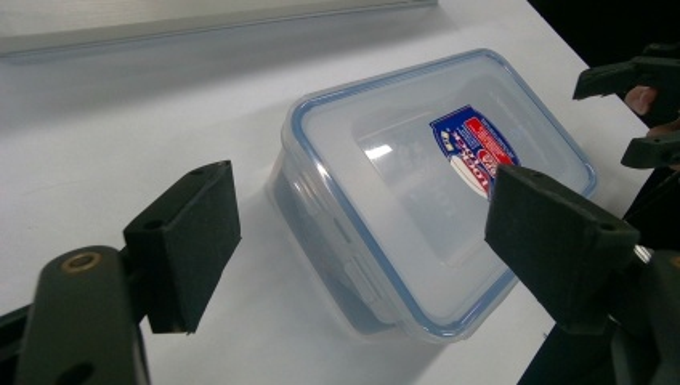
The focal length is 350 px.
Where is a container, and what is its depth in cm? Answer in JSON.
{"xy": [425, 193], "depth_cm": 15.9}
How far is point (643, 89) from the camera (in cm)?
28.1
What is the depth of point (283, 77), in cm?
25.1
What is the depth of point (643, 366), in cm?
6.1
